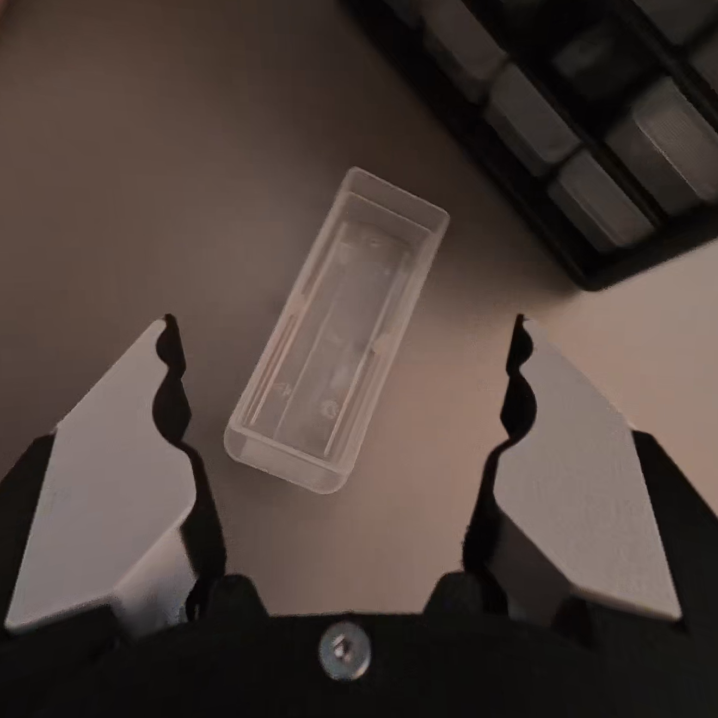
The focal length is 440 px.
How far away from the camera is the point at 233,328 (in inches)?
8.96

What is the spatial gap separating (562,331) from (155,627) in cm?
26.2

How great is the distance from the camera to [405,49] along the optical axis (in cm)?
26.3

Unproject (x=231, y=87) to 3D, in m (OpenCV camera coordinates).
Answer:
(-0.075, -0.161, 0.253)

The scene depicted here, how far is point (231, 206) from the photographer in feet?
0.785

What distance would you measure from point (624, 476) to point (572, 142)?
20.8 cm

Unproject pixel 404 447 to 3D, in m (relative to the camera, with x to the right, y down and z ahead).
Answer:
(0.024, 0.047, 0.236)

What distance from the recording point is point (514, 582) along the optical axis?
7.0 centimetres

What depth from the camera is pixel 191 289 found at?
0.743 ft

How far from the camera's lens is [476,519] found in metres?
0.081

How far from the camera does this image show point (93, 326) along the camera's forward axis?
0.213 metres

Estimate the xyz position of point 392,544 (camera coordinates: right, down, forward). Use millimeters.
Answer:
(17, 93, 225)

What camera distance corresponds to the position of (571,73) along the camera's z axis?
211mm

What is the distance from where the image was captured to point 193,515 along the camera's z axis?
71mm

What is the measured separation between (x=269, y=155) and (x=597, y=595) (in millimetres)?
256
